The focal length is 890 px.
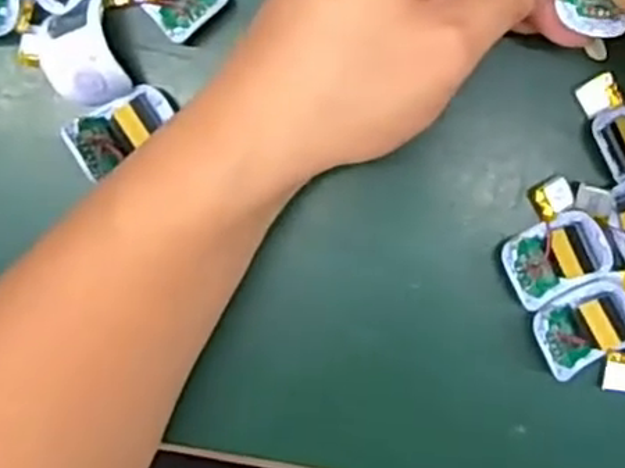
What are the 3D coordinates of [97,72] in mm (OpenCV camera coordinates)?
(-84, -64, 356)

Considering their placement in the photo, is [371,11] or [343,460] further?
[343,460]

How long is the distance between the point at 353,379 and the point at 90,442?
131mm

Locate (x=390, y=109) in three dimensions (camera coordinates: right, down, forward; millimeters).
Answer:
(25, -40, 278)

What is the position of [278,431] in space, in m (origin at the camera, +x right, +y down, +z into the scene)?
(-0.014, 0.086, 0.405)

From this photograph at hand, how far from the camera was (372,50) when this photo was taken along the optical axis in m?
0.266

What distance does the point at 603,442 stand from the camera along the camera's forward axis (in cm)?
40.7

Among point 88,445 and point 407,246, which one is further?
point 407,246

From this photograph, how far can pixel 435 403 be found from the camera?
0.416 meters

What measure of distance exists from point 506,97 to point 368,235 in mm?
90

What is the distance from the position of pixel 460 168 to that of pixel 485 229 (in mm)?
31

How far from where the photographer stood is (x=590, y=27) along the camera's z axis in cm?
31.0

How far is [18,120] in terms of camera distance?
0.384 meters

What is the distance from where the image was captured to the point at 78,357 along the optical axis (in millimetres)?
301

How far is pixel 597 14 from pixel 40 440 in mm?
243

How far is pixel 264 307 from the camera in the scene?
0.404 m

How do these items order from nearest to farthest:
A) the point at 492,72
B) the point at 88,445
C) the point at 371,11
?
1. the point at 371,11
2. the point at 88,445
3. the point at 492,72

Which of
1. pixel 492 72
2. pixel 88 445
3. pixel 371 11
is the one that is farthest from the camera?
pixel 492 72

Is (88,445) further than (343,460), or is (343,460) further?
(343,460)

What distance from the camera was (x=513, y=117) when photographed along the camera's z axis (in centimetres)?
40.3

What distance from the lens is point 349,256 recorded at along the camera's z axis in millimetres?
412

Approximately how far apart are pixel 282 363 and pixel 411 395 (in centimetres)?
6.2

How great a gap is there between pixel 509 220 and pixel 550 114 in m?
0.053
